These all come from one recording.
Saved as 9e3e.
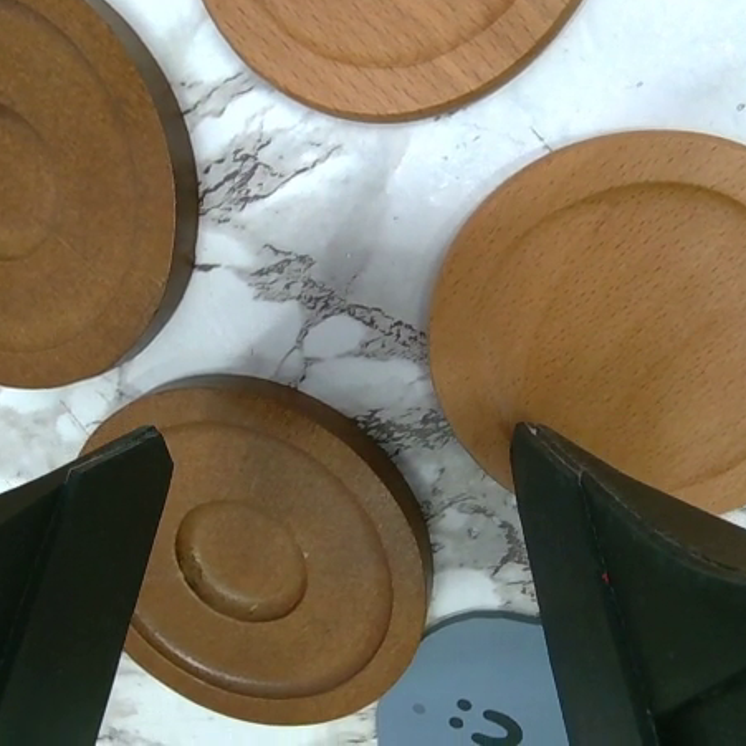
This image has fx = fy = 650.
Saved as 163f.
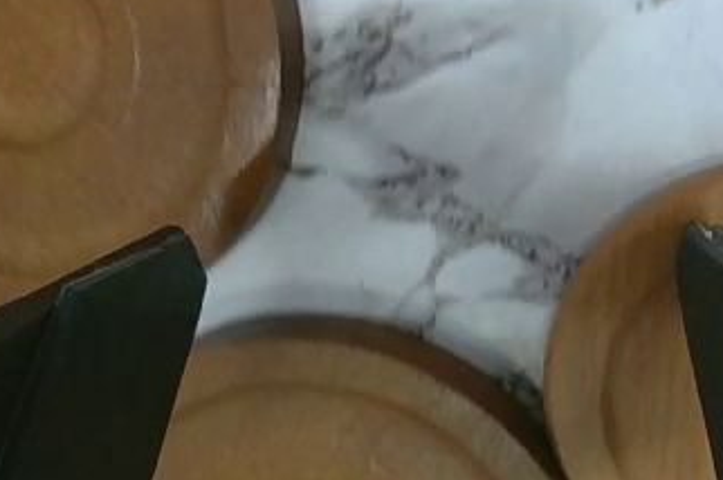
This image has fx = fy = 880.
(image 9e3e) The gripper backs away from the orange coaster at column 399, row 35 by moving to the left.
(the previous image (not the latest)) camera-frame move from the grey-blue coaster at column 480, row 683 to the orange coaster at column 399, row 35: 2.5 centimetres to the left, 16.0 centimetres up and 5.0 centimetres back
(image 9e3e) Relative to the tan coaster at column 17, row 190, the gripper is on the right.
